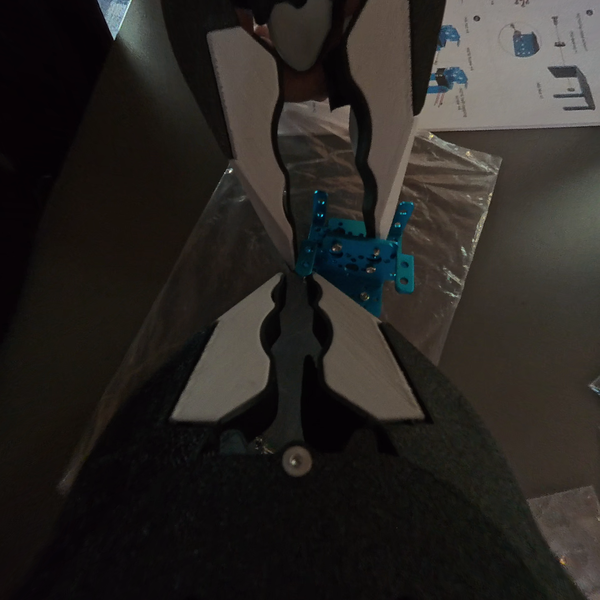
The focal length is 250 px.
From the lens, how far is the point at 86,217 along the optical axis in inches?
6.70

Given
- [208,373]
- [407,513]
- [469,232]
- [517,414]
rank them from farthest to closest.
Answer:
1. [469,232]
2. [517,414]
3. [208,373]
4. [407,513]

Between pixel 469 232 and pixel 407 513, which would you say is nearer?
pixel 407 513

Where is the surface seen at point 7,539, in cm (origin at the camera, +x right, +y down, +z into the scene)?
(-15.5, 12.7, 13.4)

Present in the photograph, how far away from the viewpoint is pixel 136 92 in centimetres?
19.0

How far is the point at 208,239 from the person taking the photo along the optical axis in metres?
0.17

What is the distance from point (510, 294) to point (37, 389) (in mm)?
295

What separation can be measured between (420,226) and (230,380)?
158 mm

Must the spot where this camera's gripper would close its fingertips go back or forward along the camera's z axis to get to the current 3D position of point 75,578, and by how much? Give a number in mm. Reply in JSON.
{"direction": "back", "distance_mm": 114}

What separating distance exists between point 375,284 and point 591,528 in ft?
0.56

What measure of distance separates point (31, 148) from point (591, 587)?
401 millimetres

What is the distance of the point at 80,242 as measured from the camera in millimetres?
167

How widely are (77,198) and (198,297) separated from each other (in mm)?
113

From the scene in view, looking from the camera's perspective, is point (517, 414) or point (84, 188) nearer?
point (517, 414)

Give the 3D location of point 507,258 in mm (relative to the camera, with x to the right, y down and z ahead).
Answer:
(136, -27, 165)

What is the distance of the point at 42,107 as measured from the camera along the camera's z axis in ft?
0.53

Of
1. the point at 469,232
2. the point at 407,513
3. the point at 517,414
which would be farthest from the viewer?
the point at 469,232

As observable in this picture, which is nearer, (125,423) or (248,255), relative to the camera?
(125,423)

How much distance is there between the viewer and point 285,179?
0.12m

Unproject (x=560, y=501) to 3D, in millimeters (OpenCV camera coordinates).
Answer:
(142, 110, 137)

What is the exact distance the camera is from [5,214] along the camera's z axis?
5.94 inches

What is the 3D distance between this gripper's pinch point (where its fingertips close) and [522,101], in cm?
21.6

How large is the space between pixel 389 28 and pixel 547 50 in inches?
8.35

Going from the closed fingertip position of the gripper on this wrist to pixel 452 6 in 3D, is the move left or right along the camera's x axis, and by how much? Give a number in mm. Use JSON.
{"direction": "right", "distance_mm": 124}

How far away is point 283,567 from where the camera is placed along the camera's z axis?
39 millimetres

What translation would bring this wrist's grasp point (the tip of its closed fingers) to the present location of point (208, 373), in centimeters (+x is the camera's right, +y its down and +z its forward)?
(-2.7, 3.7, -7.7)

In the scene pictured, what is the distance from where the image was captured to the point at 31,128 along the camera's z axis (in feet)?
0.51
